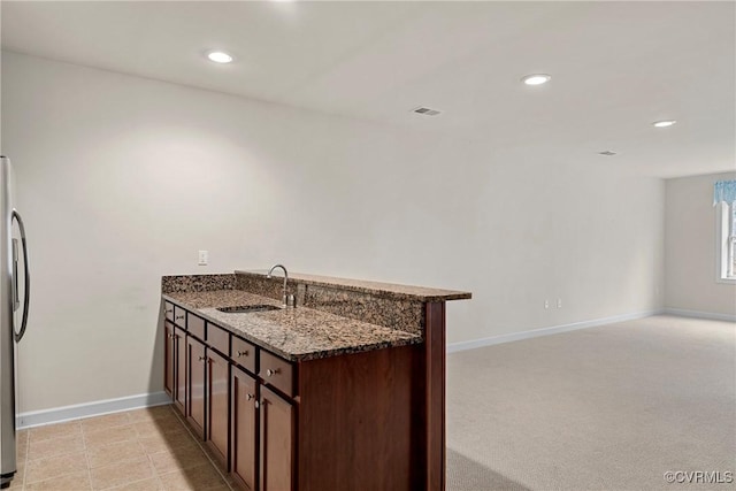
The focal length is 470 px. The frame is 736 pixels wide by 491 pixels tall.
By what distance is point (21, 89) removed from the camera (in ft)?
10.3

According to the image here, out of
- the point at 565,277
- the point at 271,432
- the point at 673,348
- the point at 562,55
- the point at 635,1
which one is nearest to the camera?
the point at 271,432

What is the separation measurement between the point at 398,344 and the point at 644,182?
771cm

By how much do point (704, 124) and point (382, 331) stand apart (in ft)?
14.8

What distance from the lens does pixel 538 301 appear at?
632 cm

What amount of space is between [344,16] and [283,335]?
5.79 feet

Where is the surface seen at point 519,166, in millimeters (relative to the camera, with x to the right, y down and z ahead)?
(1955, -1026, 6023)

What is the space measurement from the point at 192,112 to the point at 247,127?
46cm

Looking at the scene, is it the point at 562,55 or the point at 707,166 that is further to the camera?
the point at 707,166

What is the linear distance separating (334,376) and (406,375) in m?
0.37

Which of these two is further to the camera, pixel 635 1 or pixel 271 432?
pixel 635 1

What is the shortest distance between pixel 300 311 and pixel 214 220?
1.53 metres

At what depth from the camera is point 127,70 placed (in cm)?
343

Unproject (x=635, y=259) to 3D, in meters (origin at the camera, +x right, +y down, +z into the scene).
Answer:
(4.51, 0.23, 7.85)

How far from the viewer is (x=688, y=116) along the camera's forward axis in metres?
4.43

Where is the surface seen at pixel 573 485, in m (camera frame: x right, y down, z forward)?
(1.08, 1.26, 2.45)

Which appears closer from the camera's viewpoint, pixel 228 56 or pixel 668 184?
pixel 228 56

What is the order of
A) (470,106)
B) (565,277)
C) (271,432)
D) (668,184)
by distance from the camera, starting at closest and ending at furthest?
1. (271,432)
2. (470,106)
3. (565,277)
4. (668,184)

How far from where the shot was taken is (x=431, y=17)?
2586 mm

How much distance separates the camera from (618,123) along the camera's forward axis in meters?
4.70

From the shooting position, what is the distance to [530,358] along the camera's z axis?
5168mm

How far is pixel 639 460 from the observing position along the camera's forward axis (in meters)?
2.74

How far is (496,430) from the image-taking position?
3176 millimetres
